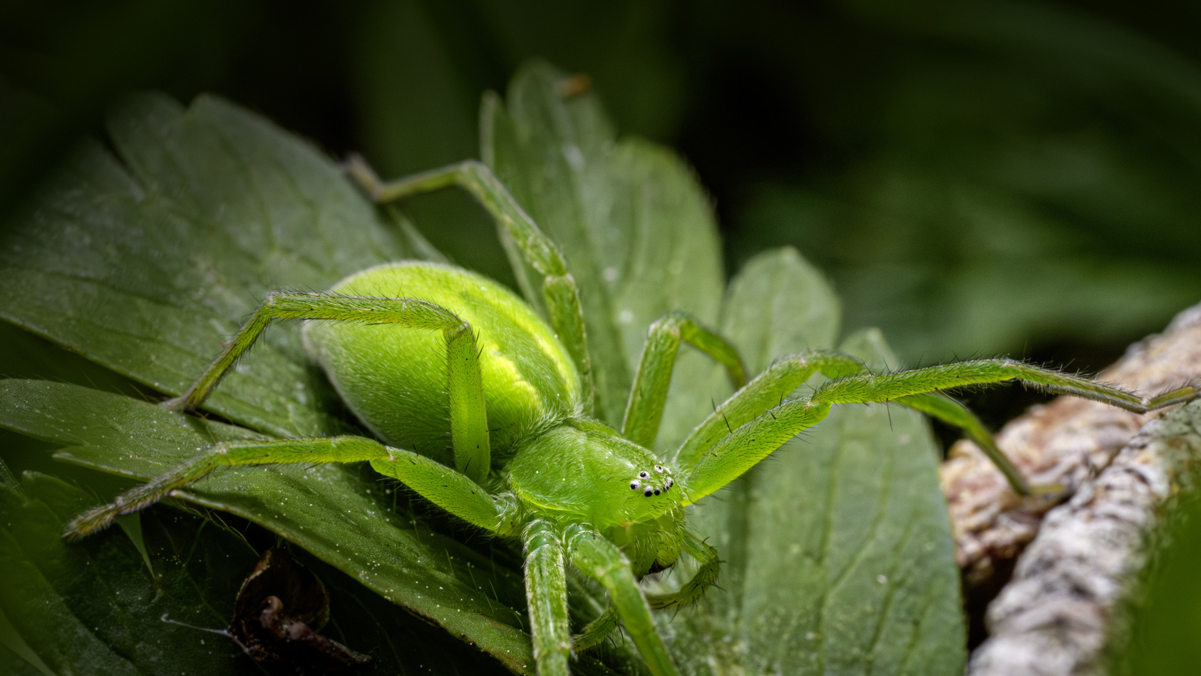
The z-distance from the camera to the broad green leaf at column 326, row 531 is 3.5 centimetres.
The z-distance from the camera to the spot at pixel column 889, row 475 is 4.7 centimetres.
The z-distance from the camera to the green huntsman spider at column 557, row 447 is 4.5 centimetres.
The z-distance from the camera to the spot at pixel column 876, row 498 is 4.6 centimetres.
